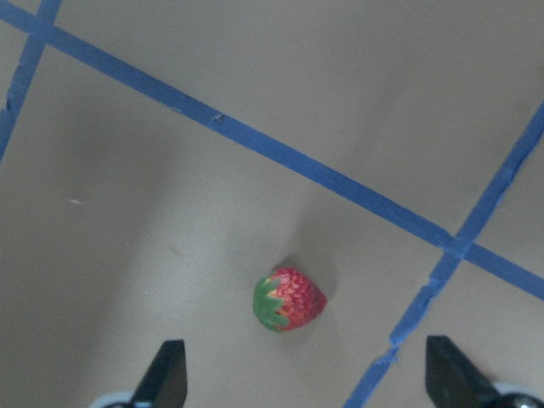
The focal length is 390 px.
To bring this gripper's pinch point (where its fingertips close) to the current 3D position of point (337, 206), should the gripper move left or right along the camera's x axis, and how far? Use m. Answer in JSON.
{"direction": "right", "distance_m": 0.021}

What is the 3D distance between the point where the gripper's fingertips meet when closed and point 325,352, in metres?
0.063

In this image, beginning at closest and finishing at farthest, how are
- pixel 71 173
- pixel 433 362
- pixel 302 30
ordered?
pixel 433 362
pixel 302 30
pixel 71 173

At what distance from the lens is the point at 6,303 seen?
22.6 centimetres

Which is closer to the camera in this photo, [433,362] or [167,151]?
[433,362]

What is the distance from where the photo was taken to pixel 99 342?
0.740ft

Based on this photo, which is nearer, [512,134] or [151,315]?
[512,134]

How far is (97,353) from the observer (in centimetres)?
22.7

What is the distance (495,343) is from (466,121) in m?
0.118

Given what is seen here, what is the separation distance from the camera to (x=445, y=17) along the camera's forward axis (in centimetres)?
18.2

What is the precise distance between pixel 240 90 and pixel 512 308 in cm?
17.8

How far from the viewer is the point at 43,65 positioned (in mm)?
200

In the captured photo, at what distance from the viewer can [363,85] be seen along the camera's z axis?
0.190 meters

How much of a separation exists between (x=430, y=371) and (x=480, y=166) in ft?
0.339

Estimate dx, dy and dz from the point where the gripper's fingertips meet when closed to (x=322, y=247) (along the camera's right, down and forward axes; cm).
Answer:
(1.3, -3.6, 4.5)

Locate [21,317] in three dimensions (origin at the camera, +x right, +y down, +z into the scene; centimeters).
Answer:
(-14.5, 6.5, 22.7)

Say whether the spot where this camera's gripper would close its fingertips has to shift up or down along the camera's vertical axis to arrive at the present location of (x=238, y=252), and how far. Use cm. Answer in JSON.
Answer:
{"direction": "up", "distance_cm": 3.3}

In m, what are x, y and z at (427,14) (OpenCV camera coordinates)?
(0.071, -0.088, 0.182)

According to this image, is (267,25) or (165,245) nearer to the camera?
(267,25)

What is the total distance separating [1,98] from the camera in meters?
0.204

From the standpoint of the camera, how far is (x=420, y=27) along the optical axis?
0.183 metres

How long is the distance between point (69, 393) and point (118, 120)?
16.4 cm

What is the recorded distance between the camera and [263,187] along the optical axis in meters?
0.202

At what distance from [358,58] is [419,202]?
0.252ft

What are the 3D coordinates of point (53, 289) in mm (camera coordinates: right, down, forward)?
(-124, 47, 222)

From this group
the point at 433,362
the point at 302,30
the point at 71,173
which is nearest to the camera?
the point at 433,362

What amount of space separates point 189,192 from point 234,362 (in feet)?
0.324
